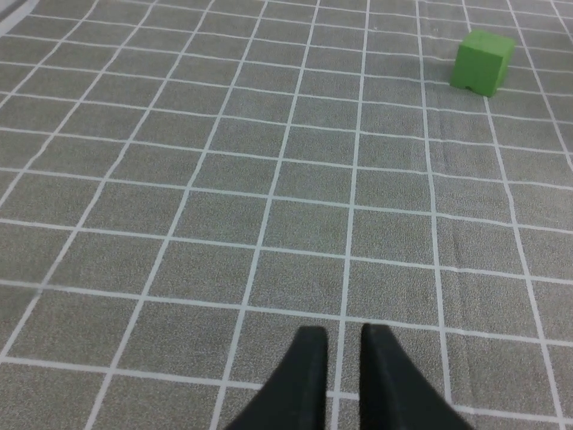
The surface at column 175, row 199 sits 31.1 centimetres from the camera.
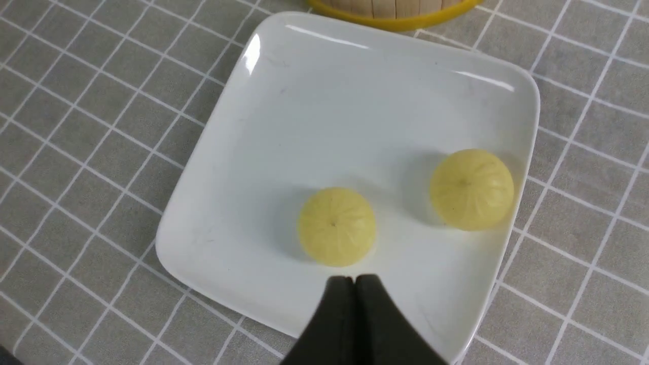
The surface at column 23, row 139 sits 42.7 centimetres from the camera.
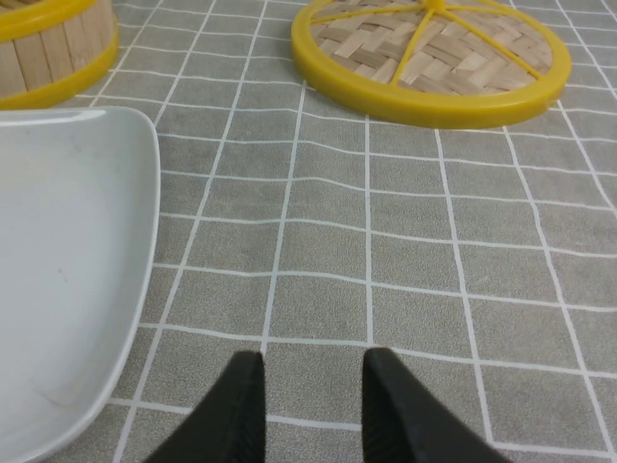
The surface at column 234, row 152 sits 38.3 centimetres from the camera.
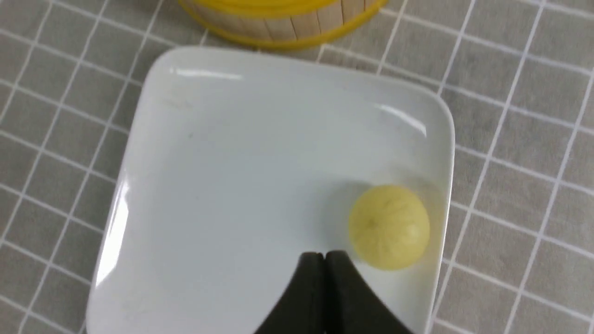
The surface at column 580, row 257 sits 29.4 centimetres from the camera.
